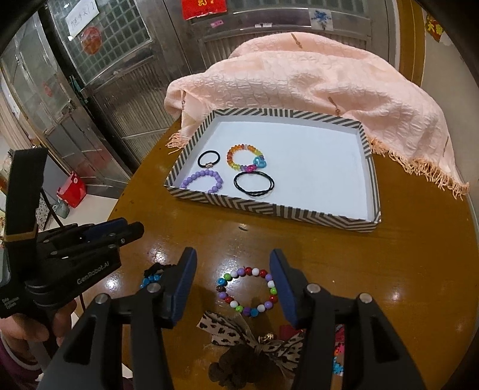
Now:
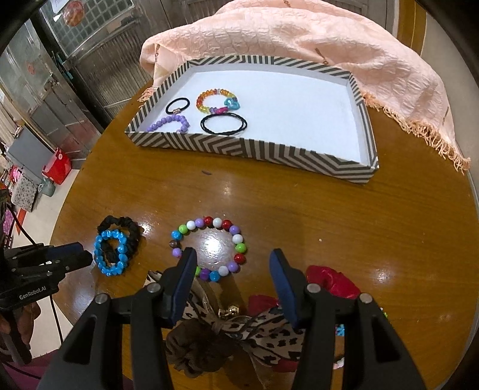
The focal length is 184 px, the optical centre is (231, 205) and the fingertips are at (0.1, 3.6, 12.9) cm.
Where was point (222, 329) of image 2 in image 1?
[263, 350]
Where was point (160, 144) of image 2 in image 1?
[199, 200]
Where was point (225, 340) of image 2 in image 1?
[263, 359]
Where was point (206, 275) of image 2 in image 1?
[248, 312]
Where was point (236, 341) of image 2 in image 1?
[271, 359]
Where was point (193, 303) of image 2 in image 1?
[240, 333]
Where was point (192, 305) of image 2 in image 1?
[240, 335]
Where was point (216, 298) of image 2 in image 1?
[255, 328]
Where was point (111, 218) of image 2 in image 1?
[159, 265]
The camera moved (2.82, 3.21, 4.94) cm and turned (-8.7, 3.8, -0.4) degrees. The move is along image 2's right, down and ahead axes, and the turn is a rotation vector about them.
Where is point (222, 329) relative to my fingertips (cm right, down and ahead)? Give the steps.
Same point in image 1: (263, 350)
Lens distortion: too large to triangulate
Estimated depth ≈ 11.7 cm
Right of the camera ≈ -0.7 cm
Down from the camera ≈ 9.5 cm
Offset = (right, down, depth) − fingertips = (-0.7, 9.5, 11.7) − (0.1, 3.6, 12.9) = (-0.8, 5.9, -1.2) cm
Between the fingers? no
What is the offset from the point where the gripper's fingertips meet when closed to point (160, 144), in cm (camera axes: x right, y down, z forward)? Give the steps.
Same point in image 1: (199, 200)
Lens distortion: too large to triangulate
Estimated depth ≈ 23.2 cm
Right of the camera ≈ -9.8 cm
Down from the camera ≈ -8.4 cm
Offset = (right, down, depth) − fingertips = (-9.8, -8.4, 23.2) − (0.1, 3.6, 12.9) = (-9.9, -12.0, 10.3) cm
Between the fingers? no
